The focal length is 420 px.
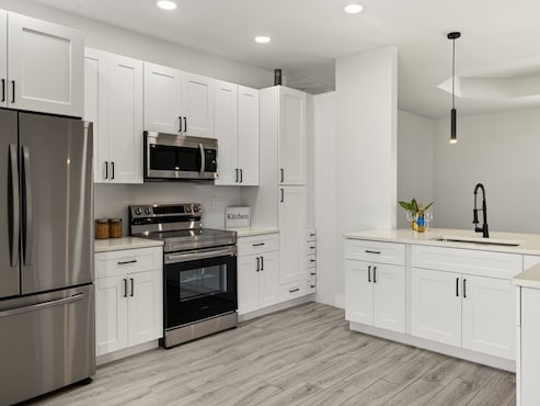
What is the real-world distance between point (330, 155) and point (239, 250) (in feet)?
5.22

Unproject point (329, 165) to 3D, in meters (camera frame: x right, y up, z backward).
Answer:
(0.69, 0.44, -4.87)

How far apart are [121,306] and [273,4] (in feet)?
8.54

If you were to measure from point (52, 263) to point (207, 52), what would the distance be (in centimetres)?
275

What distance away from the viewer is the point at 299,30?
12.4 feet

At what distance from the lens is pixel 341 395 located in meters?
2.71

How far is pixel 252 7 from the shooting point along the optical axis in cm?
332

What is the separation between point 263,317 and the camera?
174 inches

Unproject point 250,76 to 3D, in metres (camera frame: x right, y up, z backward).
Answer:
(-0.23, 1.50, -5.00)

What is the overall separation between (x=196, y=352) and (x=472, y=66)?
431 cm

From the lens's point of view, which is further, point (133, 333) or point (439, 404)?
point (133, 333)

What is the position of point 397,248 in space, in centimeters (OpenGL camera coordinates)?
(109, -39, -354)

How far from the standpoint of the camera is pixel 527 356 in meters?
1.62

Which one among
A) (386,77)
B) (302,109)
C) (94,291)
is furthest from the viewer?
(302,109)

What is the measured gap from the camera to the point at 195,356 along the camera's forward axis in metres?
3.43

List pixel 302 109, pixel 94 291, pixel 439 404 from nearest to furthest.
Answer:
pixel 439 404, pixel 94 291, pixel 302 109

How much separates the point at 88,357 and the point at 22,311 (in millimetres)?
567

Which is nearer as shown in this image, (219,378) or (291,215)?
(219,378)

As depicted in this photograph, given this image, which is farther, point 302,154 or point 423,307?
point 302,154

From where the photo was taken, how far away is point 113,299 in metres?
3.25

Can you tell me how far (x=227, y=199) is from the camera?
4805mm

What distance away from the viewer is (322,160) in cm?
493

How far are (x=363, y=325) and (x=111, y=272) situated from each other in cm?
222
